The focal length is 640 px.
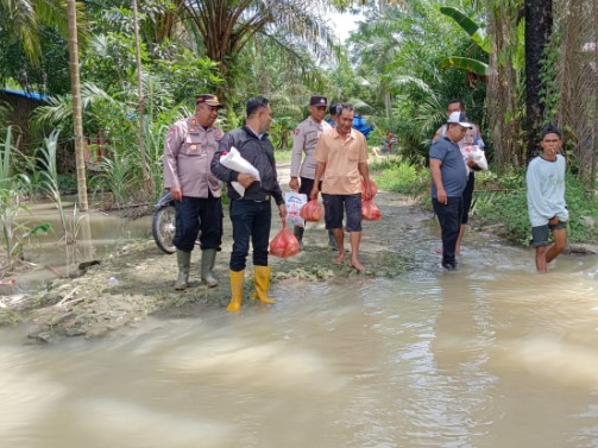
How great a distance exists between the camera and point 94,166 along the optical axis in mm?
14440

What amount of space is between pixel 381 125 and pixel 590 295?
18210 mm

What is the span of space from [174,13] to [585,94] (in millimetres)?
10617

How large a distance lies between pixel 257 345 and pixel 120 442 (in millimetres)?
1583

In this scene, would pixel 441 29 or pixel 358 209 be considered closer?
pixel 358 209

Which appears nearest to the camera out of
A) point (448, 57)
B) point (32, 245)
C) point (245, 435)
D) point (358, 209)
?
point (245, 435)

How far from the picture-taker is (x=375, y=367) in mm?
4222

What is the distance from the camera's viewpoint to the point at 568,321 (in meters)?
4.97

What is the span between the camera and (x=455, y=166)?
6822 millimetres

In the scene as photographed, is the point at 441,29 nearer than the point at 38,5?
No

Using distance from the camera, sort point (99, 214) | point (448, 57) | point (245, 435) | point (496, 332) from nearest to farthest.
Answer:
point (245, 435) → point (496, 332) → point (99, 214) → point (448, 57)

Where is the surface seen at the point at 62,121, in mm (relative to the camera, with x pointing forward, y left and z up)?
(14173, 5107, 2212)

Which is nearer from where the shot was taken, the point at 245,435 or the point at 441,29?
the point at 245,435

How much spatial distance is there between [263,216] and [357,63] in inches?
1885

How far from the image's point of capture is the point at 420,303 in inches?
225

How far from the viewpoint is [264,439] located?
3.29m

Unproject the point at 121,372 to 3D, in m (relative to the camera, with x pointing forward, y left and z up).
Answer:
(4.31, 1.17, -0.98)

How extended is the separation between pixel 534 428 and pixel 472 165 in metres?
4.68

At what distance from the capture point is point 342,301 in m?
5.87

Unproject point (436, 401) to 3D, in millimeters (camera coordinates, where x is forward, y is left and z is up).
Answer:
(3662, -794, -1019)

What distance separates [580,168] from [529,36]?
2.13 metres

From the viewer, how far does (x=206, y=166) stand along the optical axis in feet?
20.0

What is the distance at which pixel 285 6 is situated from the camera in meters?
16.8
